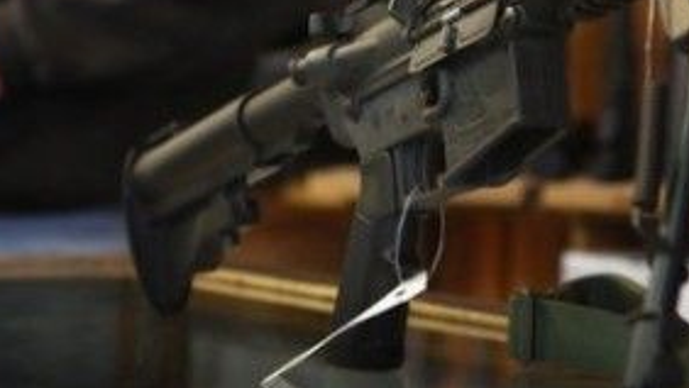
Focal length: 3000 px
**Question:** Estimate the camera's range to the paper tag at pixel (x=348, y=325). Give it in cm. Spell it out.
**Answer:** one hundred seventy-five centimetres

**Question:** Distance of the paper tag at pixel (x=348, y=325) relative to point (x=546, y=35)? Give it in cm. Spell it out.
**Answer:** twenty-five centimetres

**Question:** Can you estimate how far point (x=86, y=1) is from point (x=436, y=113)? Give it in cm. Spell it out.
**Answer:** one hundred four centimetres

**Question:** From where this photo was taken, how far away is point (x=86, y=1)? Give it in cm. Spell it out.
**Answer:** two hundred sixty-five centimetres

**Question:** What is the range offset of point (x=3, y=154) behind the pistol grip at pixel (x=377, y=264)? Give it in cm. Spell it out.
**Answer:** ninety-five centimetres

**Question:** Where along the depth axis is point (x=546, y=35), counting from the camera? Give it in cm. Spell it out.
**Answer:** one hundred sixty-one centimetres

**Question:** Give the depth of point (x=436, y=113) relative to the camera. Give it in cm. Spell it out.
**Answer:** one hundred sixty-seven centimetres

